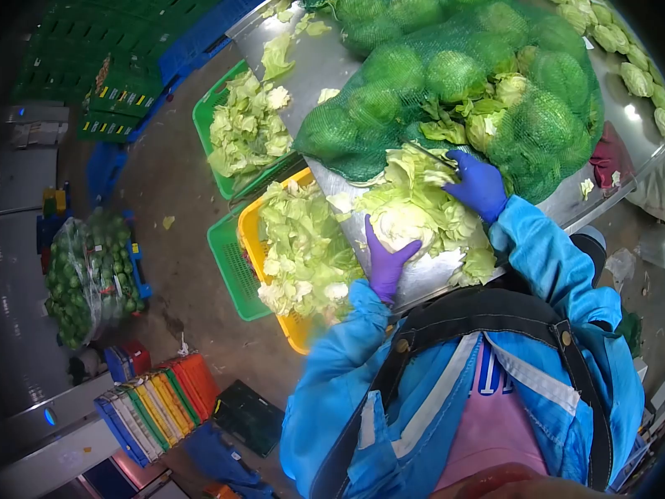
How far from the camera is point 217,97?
2.943 ft

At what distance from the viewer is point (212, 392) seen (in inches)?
66.43

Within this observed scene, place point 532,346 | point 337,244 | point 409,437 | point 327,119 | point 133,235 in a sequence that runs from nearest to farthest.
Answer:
point 409,437 → point 532,346 → point 327,119 → point 337,244 → point 133,235

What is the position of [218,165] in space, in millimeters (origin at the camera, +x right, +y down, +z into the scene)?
(-438, -335, 890)

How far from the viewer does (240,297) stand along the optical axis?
130.1cm

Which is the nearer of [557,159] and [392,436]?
[392,436]

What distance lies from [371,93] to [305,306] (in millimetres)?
717

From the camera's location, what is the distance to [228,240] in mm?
1307

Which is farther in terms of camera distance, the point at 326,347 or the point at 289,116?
the point at 289,116

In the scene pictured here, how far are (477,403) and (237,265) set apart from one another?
1.350 metres

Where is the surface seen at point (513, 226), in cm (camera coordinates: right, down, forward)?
(25.5, -3.7, 29.5)

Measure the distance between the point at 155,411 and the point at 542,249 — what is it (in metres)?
2.111

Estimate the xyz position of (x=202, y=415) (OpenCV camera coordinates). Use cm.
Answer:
(-103.0, 131.4, 153.6)

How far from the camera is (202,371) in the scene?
5.650 ft

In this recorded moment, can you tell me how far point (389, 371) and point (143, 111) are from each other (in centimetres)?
228.8

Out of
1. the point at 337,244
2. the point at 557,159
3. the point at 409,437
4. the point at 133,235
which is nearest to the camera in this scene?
the point at 409,437

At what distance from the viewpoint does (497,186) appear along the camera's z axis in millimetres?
320

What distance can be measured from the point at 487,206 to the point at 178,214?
1.915 meters

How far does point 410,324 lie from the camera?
26.5 cm

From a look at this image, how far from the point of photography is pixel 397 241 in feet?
1.406

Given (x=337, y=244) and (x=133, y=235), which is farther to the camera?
(x=133, y=235)

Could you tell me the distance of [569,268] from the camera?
0.232 metres

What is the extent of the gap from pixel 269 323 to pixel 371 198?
125.0 cm
